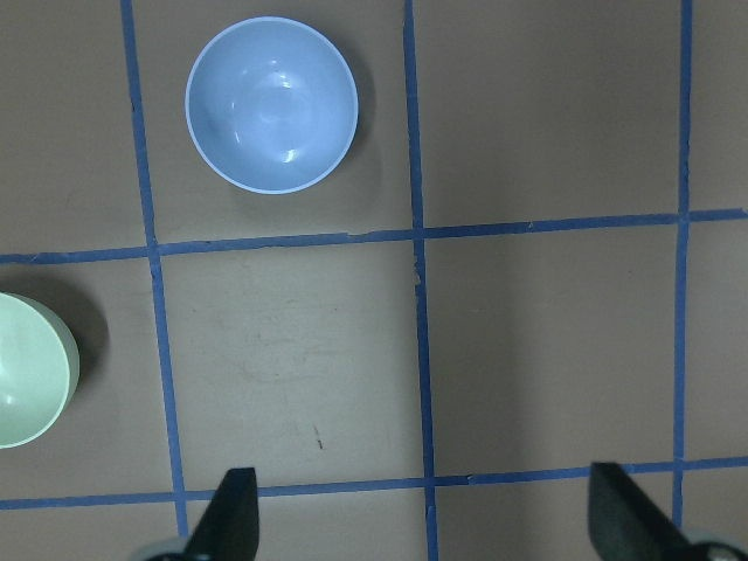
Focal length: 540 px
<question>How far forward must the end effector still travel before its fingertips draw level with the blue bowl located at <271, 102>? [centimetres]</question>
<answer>32.7 centimetres</answer>
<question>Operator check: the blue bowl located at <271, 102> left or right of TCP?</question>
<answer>Left</answer>
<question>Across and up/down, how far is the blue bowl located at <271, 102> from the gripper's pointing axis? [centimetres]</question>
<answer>Left: 10.6 centimetres, then up: 17.7 centimetres</answer>
